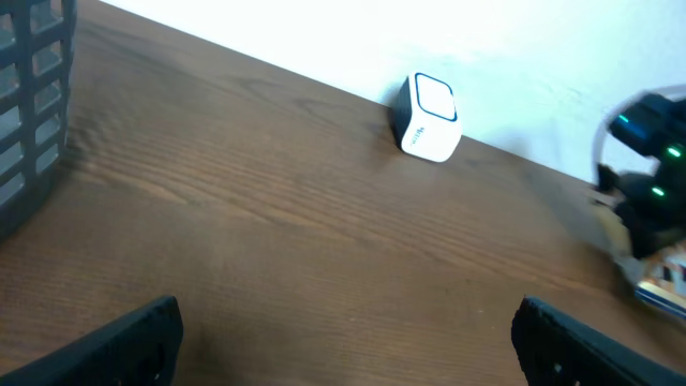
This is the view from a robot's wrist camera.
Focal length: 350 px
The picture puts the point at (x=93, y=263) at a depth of 0.229 metres.
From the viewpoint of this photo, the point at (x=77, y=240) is 0.236 metres away.
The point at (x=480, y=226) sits 0.460 metres from the camera.
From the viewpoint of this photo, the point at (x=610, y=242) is 0.594 metres away.
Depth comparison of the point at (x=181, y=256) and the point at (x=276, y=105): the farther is the point at (x=276, y=105).
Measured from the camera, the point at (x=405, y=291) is 0.324 metres away.
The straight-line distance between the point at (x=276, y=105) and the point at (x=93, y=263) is 0.307 metres.
